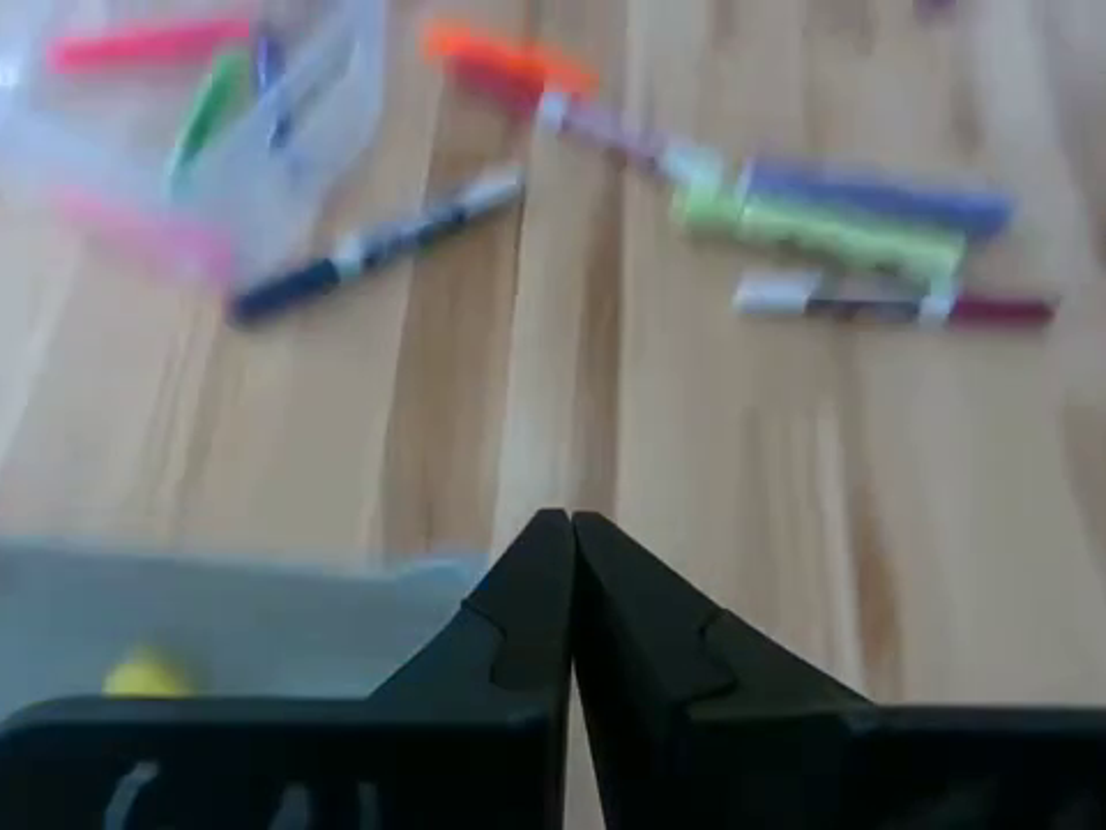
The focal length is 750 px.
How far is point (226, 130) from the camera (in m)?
0.327
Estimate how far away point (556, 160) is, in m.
0.332
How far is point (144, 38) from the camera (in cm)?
33.3
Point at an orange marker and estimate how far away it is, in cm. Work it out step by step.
Pixel: (452, 42)
Opposite edges: (425, 36), (595, 78)
Size in the image = √((595 - 425)² + (78 - 36)²) = 175 px
Physical size ≈ 8.4 cm
Depth = focal length · physical size / size in the image = 750 · 8.4 / 175 = 36.0 cm
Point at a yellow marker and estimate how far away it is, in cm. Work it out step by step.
Pixel: (146, 676)
Opposite edges: (111, 672), (183, 672)
Size in the image = 183 - 111 = 72 px
Physical size ≈ 2.1 cm
Depth = focal length · physical size / size in the image = 750 · 2.1 / 72 = 21.9 cm
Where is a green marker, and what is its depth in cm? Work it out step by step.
Pixel: (918, 252)
Opposite edges: (673, 208), (960, 265)
Size in the image = √((960 - 673)² + (265 - 208)²) = 293 px
Physical size ≈ 12.4 cm
Depth = focal length · physical size / size in the image = 750 · 12.4 / 293 = 31.7 cm
